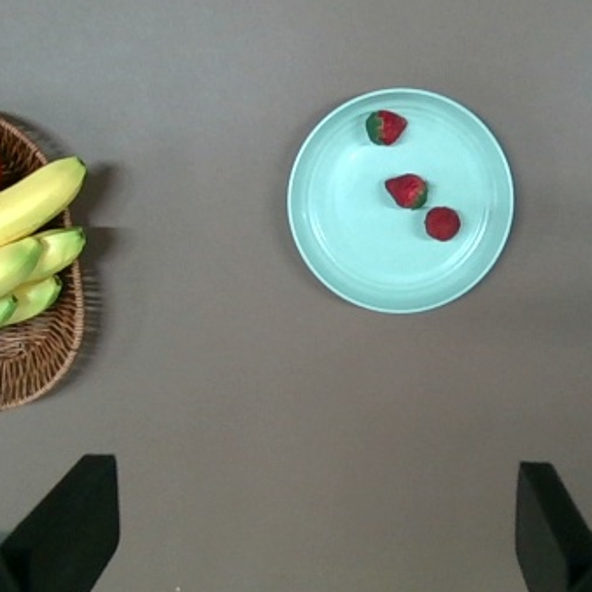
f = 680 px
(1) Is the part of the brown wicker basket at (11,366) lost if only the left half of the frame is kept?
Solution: no
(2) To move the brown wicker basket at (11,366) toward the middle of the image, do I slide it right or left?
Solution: right
